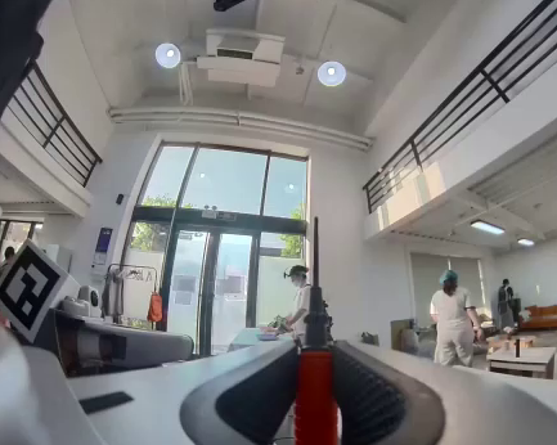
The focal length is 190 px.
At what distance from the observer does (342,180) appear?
426.3 cm

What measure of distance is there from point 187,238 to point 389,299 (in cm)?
417.7

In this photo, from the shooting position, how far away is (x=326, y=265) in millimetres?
3466

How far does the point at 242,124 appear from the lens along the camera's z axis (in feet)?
14.218

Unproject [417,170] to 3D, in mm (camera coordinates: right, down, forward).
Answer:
(2179, -908, 2587)

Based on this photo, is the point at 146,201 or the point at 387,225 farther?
the point at 146,201

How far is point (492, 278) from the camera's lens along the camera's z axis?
3653 mm

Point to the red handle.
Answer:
[315, 399]

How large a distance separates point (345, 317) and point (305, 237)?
1716mm

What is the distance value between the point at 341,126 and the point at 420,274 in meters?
4.243

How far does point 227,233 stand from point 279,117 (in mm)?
2850

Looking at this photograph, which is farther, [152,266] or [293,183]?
[293,183]

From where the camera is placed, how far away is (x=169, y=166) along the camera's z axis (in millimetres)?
4191

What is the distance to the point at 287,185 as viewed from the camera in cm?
429.8

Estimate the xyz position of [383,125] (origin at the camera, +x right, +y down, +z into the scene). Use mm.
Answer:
(2305, -2311, 3828)

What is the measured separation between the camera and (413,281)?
355.7 centimetres

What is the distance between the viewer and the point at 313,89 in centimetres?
427.3

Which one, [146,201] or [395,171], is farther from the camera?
[146,201]
